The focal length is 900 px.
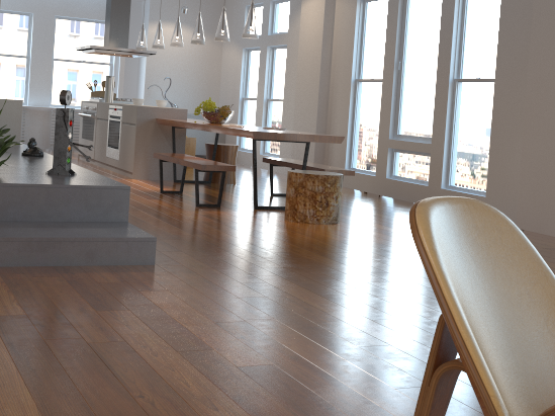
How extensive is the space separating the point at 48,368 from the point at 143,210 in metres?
4.45

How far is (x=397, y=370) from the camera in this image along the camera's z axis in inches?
128

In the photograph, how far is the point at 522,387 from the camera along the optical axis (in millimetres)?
1838

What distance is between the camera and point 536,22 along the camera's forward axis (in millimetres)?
7708

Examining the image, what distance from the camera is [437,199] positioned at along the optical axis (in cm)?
193

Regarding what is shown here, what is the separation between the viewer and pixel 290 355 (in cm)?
336

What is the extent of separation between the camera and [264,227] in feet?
22.5

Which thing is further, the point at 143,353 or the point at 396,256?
the point at 396,256

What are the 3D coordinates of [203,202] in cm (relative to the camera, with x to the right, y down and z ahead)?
(-68, -5, 826)

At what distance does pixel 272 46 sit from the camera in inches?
518

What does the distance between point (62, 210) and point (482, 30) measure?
5.10 meters

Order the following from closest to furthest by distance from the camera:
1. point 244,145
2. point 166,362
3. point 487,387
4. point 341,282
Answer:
point 487,387, point 166,362, point 341,282, point 244,145

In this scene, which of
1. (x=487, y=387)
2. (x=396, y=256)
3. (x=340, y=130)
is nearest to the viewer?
(x=487, y=387)

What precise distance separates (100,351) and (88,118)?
9386 millimetres

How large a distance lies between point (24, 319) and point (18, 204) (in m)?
1.74

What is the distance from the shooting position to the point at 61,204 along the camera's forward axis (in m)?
5.33

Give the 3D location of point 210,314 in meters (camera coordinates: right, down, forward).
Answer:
(-0.29, 0.46, 3.93)

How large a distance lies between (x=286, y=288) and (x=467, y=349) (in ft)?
9.67

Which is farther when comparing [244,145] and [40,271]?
[244,145]

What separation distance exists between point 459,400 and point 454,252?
1.25 m

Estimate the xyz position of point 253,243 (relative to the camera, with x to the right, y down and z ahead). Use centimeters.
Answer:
(-16, 23, 602)

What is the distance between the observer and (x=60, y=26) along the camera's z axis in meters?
14.5

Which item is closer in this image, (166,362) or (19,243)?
(166,362)
